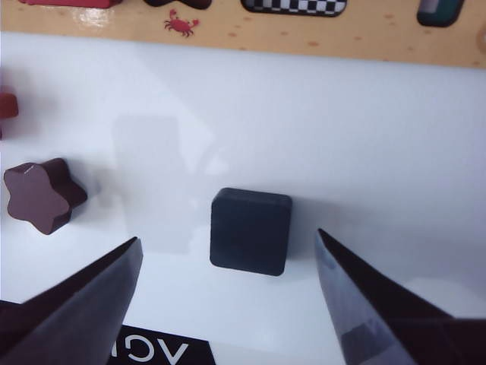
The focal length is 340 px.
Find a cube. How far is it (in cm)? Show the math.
Pixel: (249, 230)
Endpoints: (244, 271), (254, 191)
Apparent size = sqrt((254 - 244)**2 + (271 - 191)**2) = 81 px
True size ~ 3.3 cm
Distance from the camera = focal length * true size / apparent size = 340 * 3.3 / 81 = 13.9 cm
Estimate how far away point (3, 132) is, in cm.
15.3
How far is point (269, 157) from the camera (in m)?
0.137
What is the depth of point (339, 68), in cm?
12.1
